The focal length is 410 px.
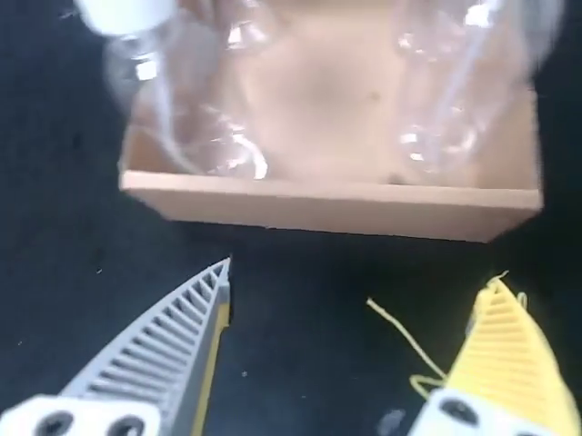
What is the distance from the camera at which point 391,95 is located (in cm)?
23.3

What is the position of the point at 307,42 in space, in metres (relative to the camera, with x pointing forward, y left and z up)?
(0.251, -0.017, 0.104)

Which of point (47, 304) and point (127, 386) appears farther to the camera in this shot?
point (47, 304)

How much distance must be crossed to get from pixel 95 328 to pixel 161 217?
0.213 feet

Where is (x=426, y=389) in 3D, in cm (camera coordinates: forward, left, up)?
(17.8, -6.3, -7.6)

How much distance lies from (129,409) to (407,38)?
23.6cm

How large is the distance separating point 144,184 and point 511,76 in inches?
6.84

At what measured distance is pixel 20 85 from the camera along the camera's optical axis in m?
0.280

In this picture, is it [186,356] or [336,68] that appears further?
[336,68]

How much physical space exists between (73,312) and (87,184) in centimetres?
7.4

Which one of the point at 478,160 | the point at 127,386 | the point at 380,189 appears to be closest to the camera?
the point at 127,386

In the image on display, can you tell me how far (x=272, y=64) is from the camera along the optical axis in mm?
250

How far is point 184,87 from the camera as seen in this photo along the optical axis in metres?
0.217

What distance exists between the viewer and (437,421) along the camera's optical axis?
0.071 m

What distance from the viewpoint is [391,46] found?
0.243 m

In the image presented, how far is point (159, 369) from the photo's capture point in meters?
0.088

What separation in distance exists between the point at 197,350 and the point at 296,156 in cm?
14.8

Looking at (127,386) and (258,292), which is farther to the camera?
(258,292)

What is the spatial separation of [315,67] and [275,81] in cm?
2.5

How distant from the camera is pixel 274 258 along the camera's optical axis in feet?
0.688

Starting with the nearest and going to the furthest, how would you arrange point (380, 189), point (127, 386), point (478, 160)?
point (127, 386) < point (380, 189) < point (478, 160)

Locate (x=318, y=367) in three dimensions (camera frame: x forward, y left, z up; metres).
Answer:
(0.189, -0.017, -0.070)

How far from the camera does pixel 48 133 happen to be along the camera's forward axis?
261 mm
